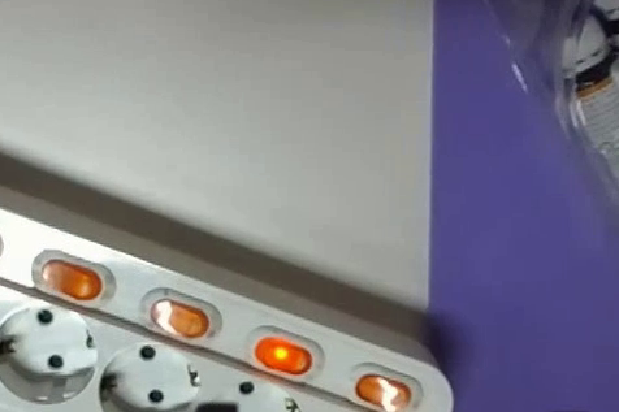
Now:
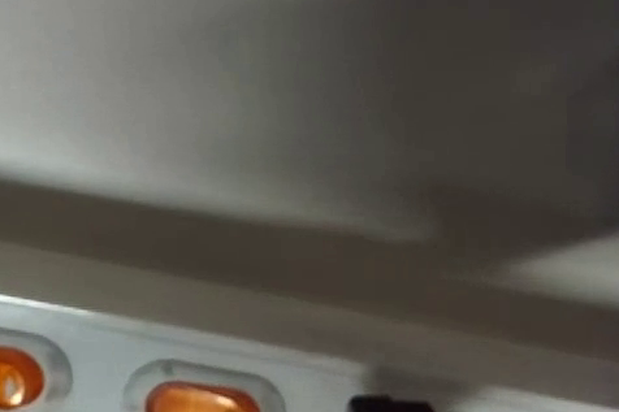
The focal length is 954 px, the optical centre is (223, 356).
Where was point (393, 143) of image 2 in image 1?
[298, 197]
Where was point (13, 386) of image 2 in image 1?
[86, 288]
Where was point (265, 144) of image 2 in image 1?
[231, 187]
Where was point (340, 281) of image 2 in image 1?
[260, 266]
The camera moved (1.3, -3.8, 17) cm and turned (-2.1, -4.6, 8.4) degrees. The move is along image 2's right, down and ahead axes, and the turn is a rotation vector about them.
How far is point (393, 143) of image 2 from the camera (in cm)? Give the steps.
In image 1: (298, 197)
Lens distortion: small
Without the rotation = (298, 197) rotated by (2.1, 4.6, -8.4) degrees = (349, 144)
Shift in x = 349 - 393 = -44 px
Pixels from centre = 349 - 223 = 126 px
Depth = (focal length * move right - pixels from centre * move ahead) / shift = (954 * 1.3 - 126 * 17) / (-44) = (1240.2 - 2142) / (-44) = -901.8 / (-44) = 20.5 cm
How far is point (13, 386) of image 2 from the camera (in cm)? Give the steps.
In image 1: (86, 288)
Lens distortion: small
Without the rotation = (86, 288) rotated by (2.1, 4.6, -8.4) degrees = (152, 269)
Shift in x = 152 - 13 = 139 px
Pixels from centre = 152 - 223 = -71 px
Depth = (focal length * move right - pixels from centre * move ahead) / shift = (954 * 1.3 - (-71) * 17) / 139 = (1240.2 - (-1207)) / 139 = 2447.2 / 139 = 17.6 cm
